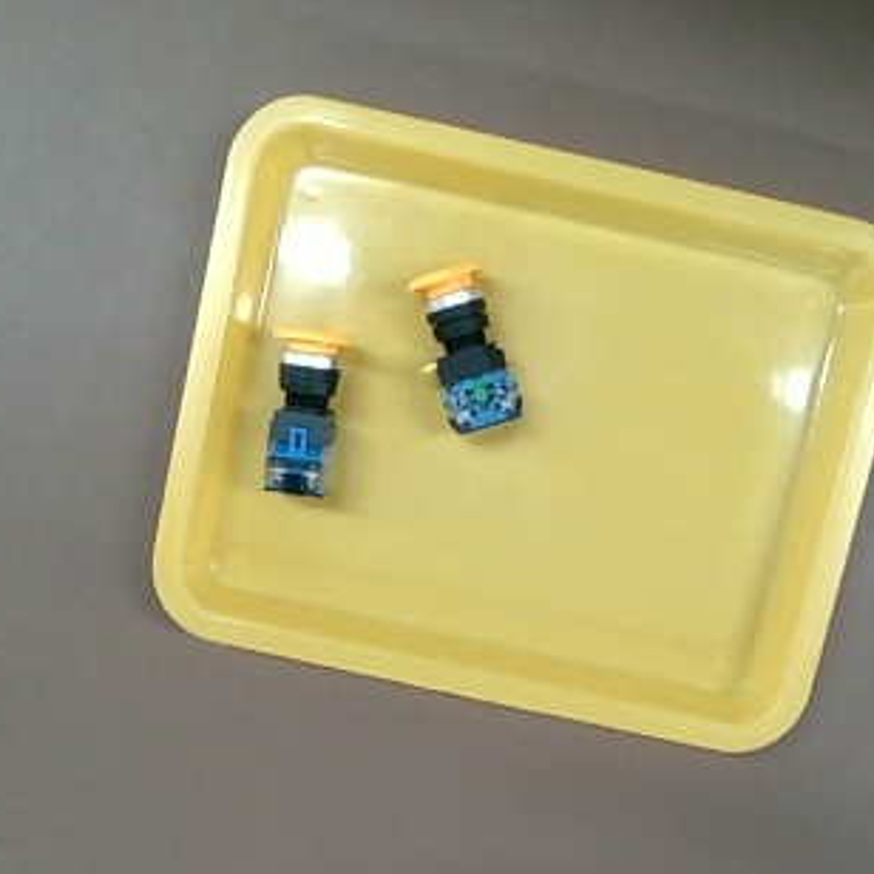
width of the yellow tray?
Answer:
13.0 in.
